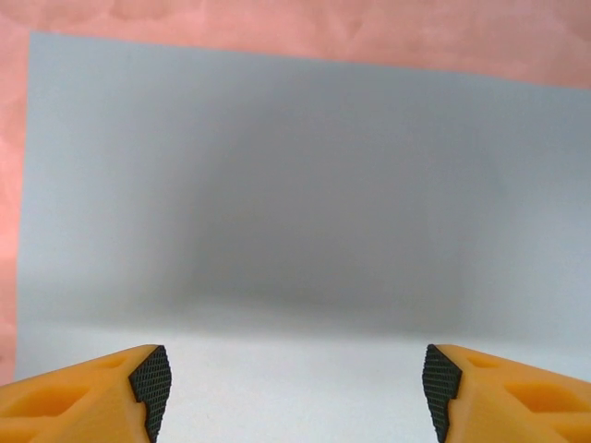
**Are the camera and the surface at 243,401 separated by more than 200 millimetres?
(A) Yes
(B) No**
B

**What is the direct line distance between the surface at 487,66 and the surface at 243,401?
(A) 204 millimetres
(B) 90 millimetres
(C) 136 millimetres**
C

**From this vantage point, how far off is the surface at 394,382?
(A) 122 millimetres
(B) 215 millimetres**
A

